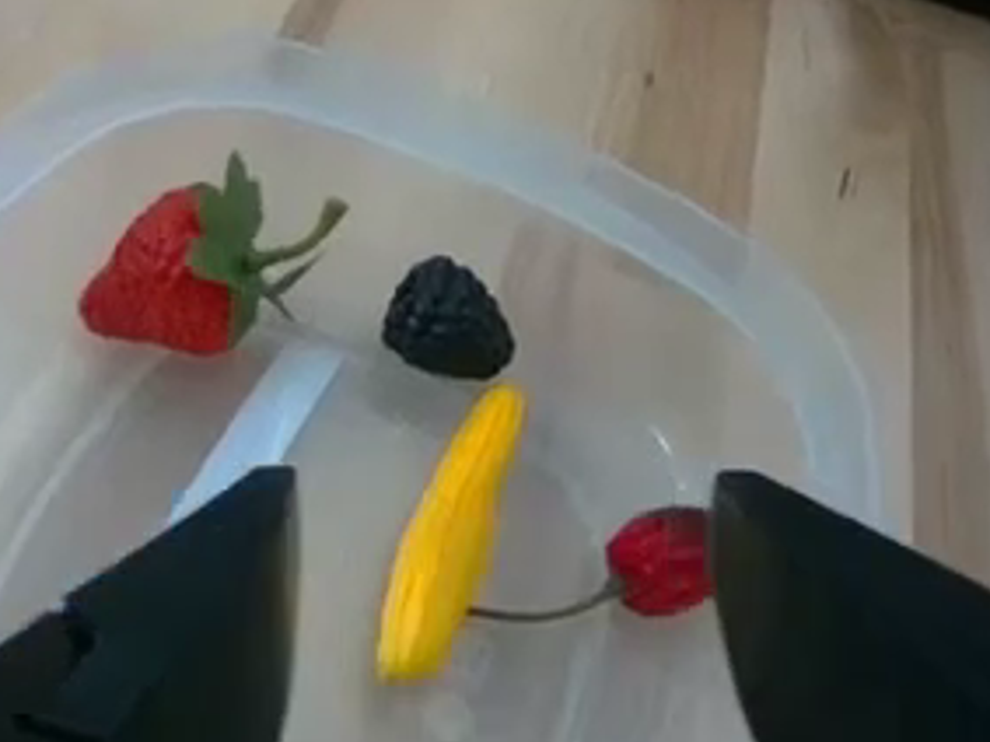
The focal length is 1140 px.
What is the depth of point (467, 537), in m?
0.203
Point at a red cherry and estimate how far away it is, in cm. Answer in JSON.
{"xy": [662, 565], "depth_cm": 20.3}
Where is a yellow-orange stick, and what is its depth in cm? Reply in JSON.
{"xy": [449, 530], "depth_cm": 20.1}
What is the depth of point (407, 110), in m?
0.285
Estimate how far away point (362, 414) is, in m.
0.230
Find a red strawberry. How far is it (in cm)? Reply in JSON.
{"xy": [180, 264], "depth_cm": 20.5}
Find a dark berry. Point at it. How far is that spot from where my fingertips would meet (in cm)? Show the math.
Where the fingertips would meet: pixel (510, 517), depth ~ 11.0 cm
Dark berry: pixel (449, 316), depth ~ 22.5 cm
Ahead = object depth - fingertip depth = 22.5 - 11.0 = 11.5 cm
Right of the fingertips ~ -0.1 cm
Down from the fingertips ~ -1.9 cm
Straight-line distance = sqrt(ahead**2 + right**2 + down**2) = sqrt(11.5**2 + (-0.1)**2 + (-1.9)**2) = 11.7 cm
